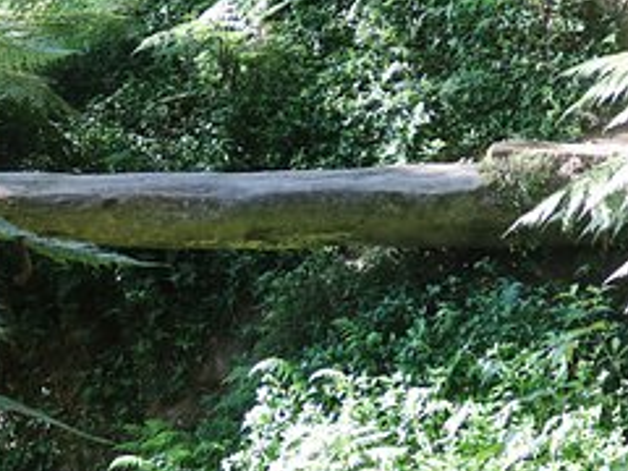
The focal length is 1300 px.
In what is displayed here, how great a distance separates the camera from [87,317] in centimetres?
730

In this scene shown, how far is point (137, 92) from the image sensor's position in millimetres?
7924

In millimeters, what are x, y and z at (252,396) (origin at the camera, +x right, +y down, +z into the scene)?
(-281, 735, 6016)

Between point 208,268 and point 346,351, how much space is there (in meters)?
1.47

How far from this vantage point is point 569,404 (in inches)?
197

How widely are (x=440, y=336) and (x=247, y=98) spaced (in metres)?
2.26

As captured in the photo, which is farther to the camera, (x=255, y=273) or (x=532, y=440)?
(x=255, y=273)

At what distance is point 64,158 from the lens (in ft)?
25.1

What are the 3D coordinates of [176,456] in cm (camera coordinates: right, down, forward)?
(-60, 96, 572)

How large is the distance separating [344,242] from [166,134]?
1776 millimetres

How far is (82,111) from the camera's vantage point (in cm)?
801

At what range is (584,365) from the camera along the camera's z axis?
200 inches

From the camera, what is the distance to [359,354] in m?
5.80

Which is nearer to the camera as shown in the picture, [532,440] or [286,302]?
[532,440]

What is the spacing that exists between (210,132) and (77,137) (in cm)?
83

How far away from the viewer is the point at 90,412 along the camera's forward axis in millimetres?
6942

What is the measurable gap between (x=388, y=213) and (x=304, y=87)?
1.59m

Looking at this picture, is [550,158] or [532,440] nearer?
[532,440]

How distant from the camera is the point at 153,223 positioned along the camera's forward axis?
6333mm

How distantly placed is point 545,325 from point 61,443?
9.17 feet

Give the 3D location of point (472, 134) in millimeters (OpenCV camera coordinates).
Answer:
(822, -524, 6726)
